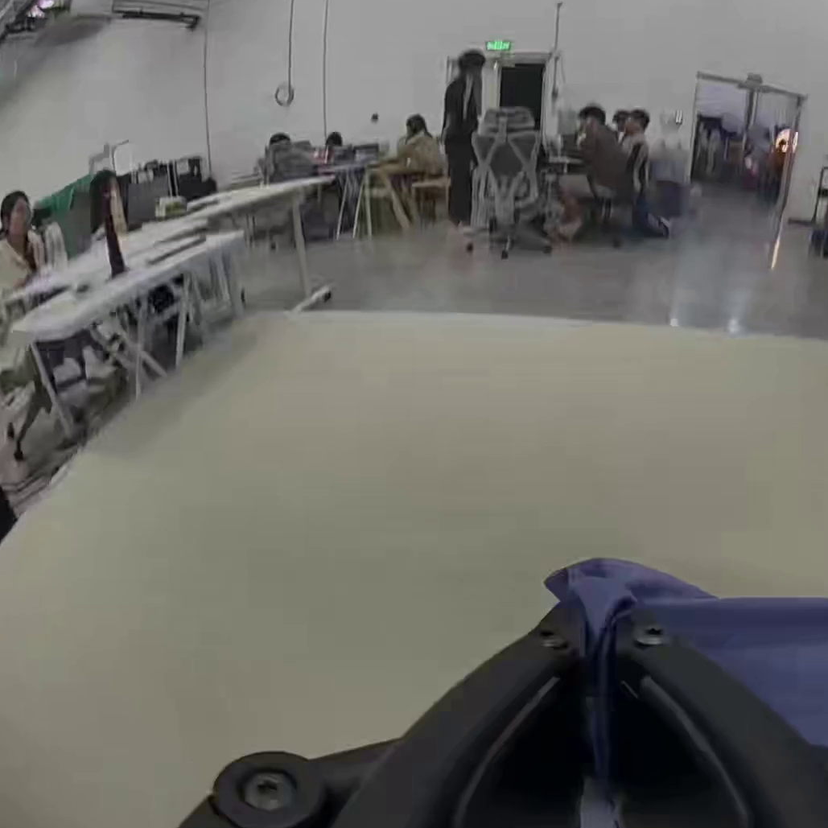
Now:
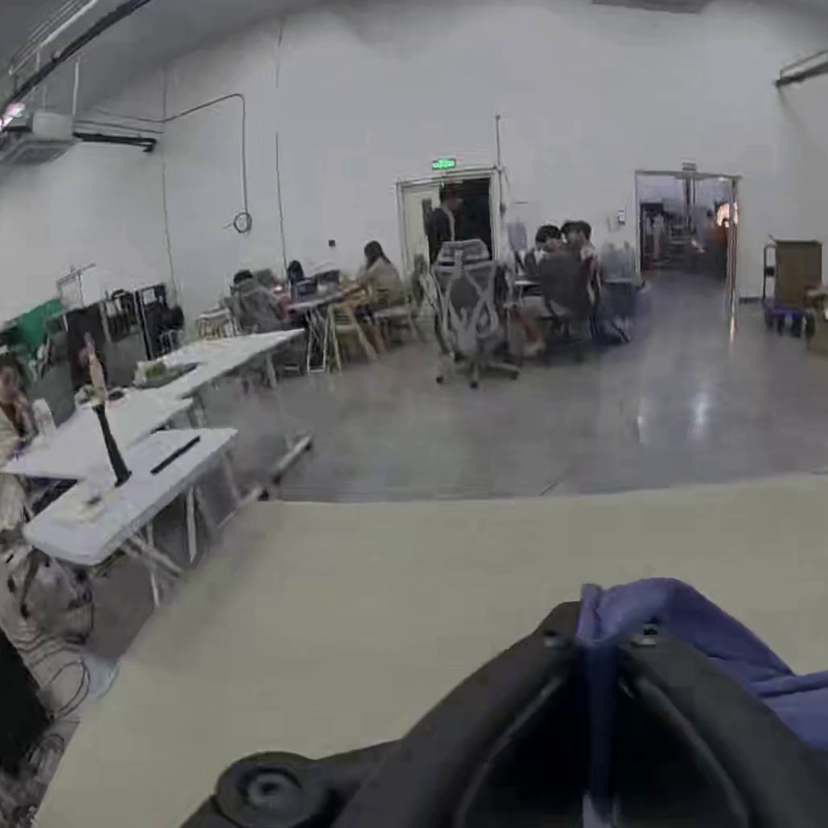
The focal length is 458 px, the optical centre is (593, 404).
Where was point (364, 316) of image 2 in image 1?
[401, 184]
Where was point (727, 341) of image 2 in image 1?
[772, 253]
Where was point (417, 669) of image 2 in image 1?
[381, 453]
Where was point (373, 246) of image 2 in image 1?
[416, 119]
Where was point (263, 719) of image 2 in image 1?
[198, 497]
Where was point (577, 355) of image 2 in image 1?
[615, 241]
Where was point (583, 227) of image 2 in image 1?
[638, 115]
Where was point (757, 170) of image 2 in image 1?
[824, 96]
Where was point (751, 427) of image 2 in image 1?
[786, 330]
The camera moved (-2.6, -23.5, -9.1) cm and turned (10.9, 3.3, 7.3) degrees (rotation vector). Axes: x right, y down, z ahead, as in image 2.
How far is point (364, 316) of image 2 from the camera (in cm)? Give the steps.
Same point in image 1: (401, 184)
Lens distortion: too large to triangulate
Estimated depth ≈ 440.1 cm
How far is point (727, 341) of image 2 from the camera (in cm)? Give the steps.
Same point in image 1: (772, 253)
Lens distortion: too large to triangulate
Estimated depth ≈ 502.6 cm
